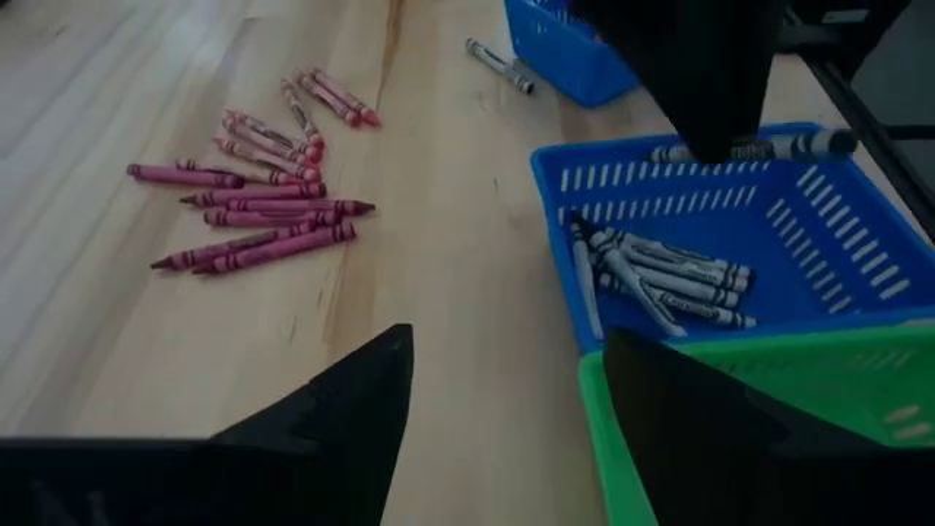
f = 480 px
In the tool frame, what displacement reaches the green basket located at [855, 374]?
The fingertips will meet the green basket located at [855, 374] after a gripper-frame move of 14.6cm right, 5.1cm down and 6.8cm forward.
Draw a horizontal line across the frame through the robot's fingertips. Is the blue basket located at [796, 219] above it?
Yes.
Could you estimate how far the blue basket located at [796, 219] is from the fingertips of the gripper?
Distance from the fingertips to the blue basket located at [796, 219]: 22.0cm.
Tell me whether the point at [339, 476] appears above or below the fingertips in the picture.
The point at [339, 476] appears below the fingertips in the picture.
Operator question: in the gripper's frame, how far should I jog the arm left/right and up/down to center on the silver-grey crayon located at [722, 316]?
To line the gripper up with the silver-grey crayon located at [722, 316] in its own frame, it should move 11.4cm right and 4.7cm down.
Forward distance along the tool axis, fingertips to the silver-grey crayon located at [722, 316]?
For the fingertips to be even with the silver-grey crayon located at [722, 316], the arm must advance 11.4cm.
